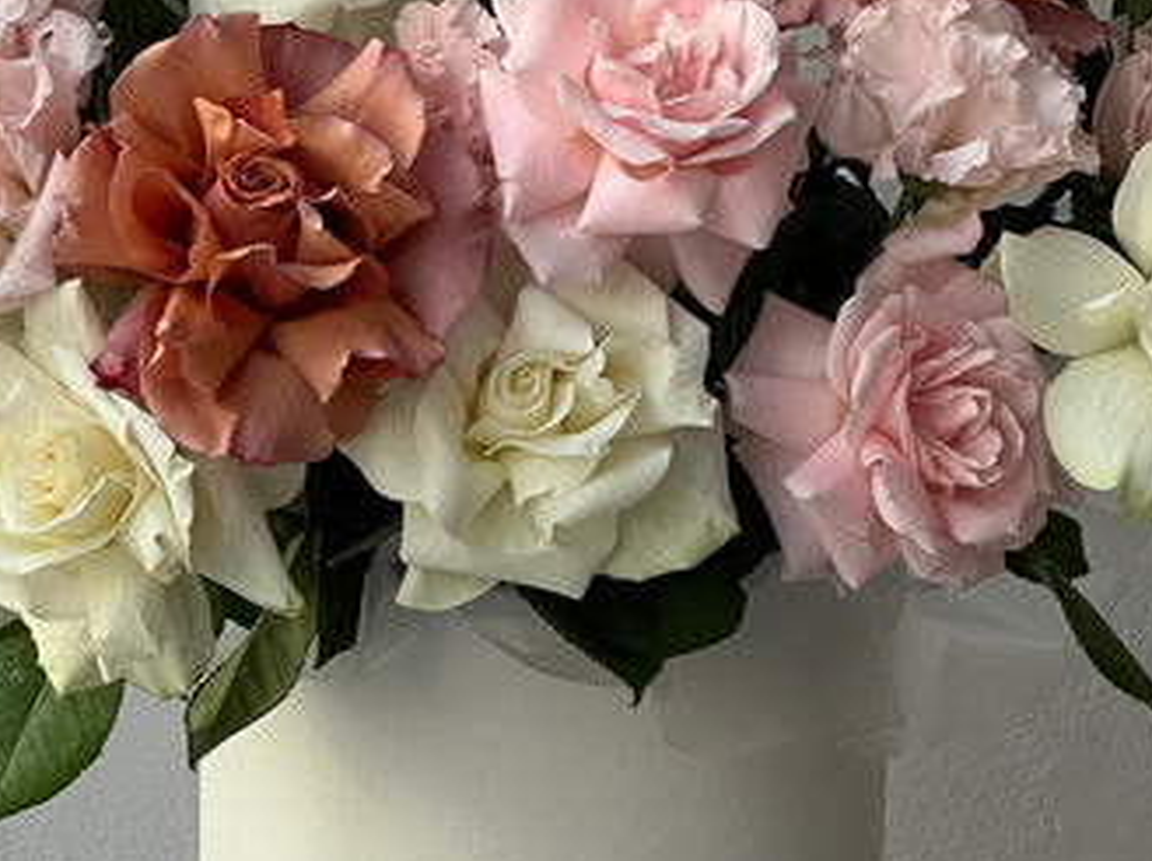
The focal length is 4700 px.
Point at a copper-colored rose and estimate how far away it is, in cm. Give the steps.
Pixel: (271, 236)
Edges: (253, 15), (285, 460)
Size in the image = √((285 − 253)² + (460 − 15)²) = 446 px
Real size ≈ 10.5 cm
Depth = focal length × real size / size in the image = 4700 × 10.5 / 446 = 110.7 cm
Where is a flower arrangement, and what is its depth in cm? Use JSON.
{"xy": [576, 110], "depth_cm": 110.1}
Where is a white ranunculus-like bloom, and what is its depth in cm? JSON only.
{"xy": [89, 505], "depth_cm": 111.3}
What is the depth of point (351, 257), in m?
1.100
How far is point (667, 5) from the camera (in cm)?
112.6
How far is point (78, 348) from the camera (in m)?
1.124
